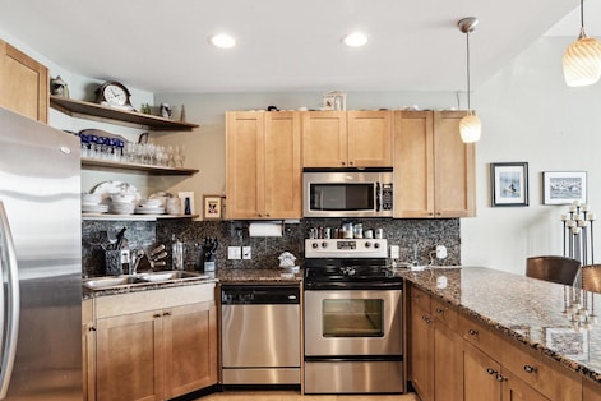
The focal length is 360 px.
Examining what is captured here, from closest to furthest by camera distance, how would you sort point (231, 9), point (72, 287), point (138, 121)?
point (72, 287) → point (231, 9) → point (138, 121)

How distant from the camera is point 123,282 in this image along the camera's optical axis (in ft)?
9.38

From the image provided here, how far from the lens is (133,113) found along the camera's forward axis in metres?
3.05

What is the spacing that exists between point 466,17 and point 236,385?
300 centimetres

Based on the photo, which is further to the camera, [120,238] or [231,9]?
[120,238]

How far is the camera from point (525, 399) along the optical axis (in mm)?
1183

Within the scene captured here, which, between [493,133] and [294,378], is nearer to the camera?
[294,378]

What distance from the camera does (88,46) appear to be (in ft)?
8.42

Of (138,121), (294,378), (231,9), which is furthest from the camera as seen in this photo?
(138,121)

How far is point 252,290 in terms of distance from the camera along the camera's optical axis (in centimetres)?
277

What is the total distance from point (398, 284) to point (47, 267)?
2.25 meters

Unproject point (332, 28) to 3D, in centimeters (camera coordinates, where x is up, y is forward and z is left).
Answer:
(107, 232, -20)

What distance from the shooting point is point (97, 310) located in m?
2.23

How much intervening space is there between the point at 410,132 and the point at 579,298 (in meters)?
1.87

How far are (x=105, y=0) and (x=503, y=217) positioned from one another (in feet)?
11.6

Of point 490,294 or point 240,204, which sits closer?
point 490,294

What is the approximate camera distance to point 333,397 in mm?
2643

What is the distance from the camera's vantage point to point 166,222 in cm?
340

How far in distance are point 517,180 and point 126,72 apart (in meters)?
3.59

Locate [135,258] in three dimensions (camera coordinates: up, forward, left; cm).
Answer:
(-52, 314, 145)

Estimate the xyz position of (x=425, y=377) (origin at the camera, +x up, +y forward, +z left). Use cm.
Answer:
(-119, 230, -84)

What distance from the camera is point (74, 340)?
1.74 m

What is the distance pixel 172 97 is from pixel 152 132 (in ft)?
1.25
